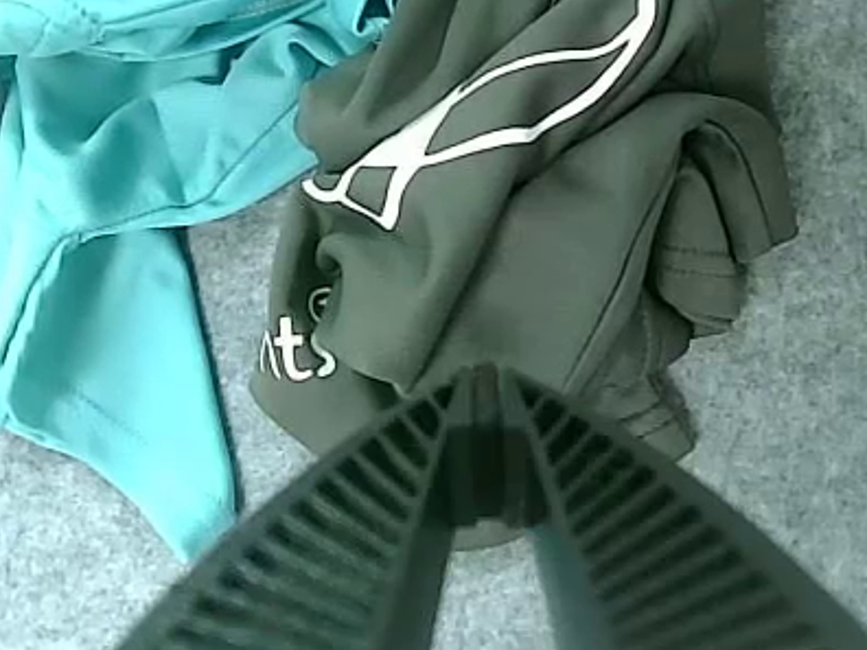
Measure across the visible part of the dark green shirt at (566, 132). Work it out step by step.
Physical size: about 11.5 cm
Endpoints: (301, 128), (778, 136)
Apparent size = sqrt((778 - 301)^2 + (136 - 128)^2) = 477 px
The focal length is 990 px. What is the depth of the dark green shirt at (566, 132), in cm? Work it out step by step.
Distance from the camera = focal length * physical size / apparent size = 990 * 11.5 / 477 = 23.9 cm
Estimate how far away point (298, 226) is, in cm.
23.9
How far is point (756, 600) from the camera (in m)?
0.090
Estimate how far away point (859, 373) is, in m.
0.266
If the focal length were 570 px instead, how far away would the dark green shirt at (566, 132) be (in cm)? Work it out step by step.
Distance from the camera = focal length * physical size / apparent size = 570 * 11.5 / 477 = 13.7 cm
